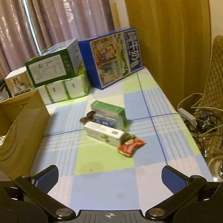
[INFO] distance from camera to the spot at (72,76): 638 mm
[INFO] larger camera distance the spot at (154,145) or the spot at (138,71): The spot at (138,71)
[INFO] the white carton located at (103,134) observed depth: 420 mm
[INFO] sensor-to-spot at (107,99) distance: 625 mm
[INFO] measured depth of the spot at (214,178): 400 mm
